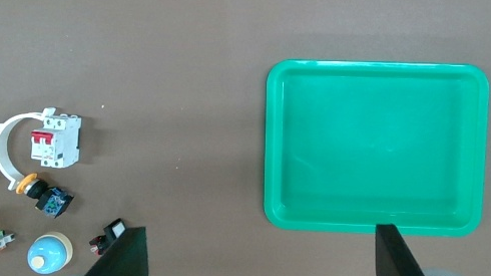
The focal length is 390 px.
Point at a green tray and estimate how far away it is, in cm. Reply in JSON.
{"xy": [372, 144], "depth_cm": 61.1}
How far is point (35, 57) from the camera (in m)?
0.63
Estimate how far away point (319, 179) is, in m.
0.62
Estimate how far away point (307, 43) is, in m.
0.61
